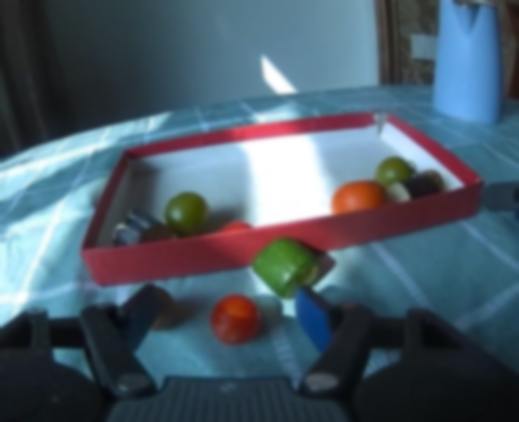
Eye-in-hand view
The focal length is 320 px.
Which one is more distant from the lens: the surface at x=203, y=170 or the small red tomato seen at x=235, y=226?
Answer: The surface at x=203, y=170
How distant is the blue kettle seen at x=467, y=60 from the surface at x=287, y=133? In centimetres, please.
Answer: Approximately 37.7 cm
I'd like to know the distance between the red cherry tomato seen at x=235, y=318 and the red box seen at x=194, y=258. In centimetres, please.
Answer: Approximately 5.6 cm
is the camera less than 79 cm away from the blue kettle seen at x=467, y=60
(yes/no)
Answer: Yes
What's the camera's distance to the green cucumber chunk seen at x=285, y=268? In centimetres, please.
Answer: Approximately 17.4 cm
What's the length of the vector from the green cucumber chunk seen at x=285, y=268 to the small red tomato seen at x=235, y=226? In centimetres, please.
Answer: Approximately 5.0 cm
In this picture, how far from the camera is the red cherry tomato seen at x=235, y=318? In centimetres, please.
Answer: Approximately 15.1 cm
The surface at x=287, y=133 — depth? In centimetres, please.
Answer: Approximately 36.1 cm
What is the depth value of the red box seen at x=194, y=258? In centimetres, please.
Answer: Approximately 19.3 cm
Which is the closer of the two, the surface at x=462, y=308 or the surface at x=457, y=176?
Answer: The surface at x=462, y=308
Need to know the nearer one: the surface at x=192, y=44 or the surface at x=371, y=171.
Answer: The surface at x=371, y=171
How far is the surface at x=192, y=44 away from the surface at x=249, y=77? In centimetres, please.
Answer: Approximately 23.2 cm
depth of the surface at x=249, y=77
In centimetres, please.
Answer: Approximately 106.3 cm
